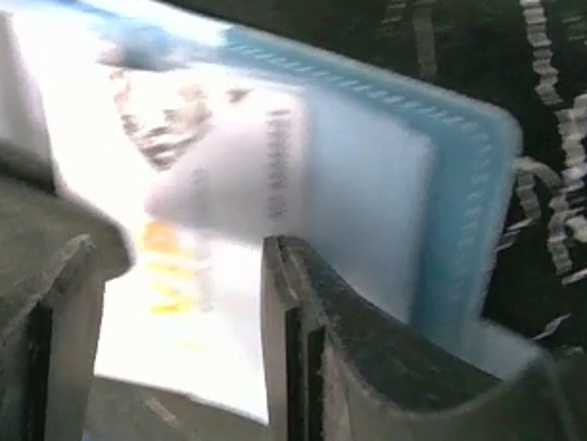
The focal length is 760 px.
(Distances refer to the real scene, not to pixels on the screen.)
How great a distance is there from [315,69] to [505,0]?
3.5 centimetres

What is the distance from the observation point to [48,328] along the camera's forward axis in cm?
9.5

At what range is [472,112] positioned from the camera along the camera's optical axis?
0.116m

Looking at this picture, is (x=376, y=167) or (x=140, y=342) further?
(x=140, y=342)

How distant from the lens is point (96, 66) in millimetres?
158

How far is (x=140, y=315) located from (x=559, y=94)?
112 millimetres

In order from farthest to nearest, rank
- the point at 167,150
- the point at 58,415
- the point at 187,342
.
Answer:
the point at 187,342 > the point at 167,150 > the point at 58,415

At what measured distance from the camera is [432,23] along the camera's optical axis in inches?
4.54

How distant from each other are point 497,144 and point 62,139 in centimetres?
10.2

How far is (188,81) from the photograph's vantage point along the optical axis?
14.0 cm

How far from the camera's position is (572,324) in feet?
0.415

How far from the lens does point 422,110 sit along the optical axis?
11.8 cm

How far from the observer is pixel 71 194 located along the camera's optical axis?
165 mm

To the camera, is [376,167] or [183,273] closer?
[376,167]

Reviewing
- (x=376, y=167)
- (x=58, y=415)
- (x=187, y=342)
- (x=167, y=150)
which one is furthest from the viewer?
(x=187, y=342)

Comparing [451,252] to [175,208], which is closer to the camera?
[451,252]

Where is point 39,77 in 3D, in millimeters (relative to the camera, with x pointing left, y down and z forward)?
(61, -34, 174)

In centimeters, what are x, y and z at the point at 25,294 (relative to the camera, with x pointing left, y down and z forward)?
(3.8, 1.0, 10.4)

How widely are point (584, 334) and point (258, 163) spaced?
62 mm

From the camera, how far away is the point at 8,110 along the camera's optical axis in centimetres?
18.9

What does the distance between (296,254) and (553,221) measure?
4.0cm

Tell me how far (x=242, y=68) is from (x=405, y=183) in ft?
0.119

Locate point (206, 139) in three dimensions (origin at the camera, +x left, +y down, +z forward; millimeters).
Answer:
(17, -16, 145)
